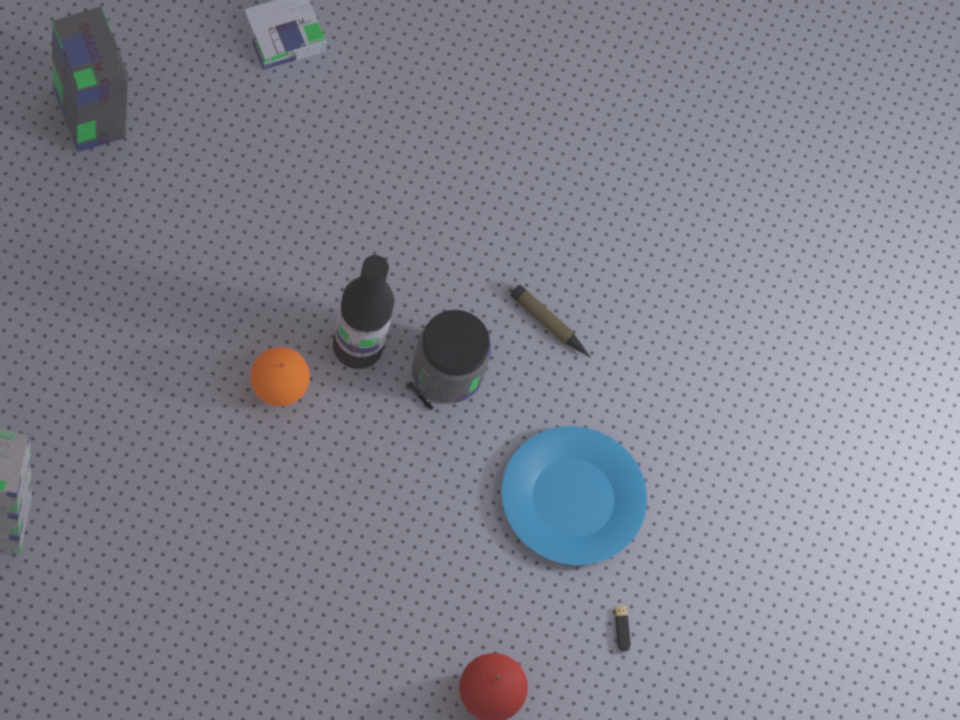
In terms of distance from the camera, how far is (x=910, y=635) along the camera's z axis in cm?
362.0

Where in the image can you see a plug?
(622, 628)

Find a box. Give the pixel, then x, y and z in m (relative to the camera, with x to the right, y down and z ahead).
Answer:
[283,31], at (-0.238, -0.398, 3.783)

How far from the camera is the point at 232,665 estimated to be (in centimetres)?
350.9

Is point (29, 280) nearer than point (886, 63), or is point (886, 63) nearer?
point (29, 280)

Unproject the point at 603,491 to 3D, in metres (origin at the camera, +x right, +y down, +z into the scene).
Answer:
(0.144, 0.153, 3.637)

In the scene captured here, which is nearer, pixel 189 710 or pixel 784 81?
pixel 189 710

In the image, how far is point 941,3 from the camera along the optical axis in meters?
3.943

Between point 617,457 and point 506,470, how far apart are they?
0.133 meters

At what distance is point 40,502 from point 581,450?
2.064 ft

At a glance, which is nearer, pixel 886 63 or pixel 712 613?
pixel 712 613

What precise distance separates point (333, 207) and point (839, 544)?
722 mm

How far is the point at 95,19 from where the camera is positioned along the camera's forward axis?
3.598 metres

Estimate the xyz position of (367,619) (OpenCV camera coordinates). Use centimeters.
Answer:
(-12.8, 29.5, 354.8)

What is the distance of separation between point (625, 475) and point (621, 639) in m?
0.199

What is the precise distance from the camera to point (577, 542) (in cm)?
360.6

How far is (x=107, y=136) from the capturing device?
3.713 m

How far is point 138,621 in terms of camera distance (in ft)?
11.533

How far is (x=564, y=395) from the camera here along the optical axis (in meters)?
3.681
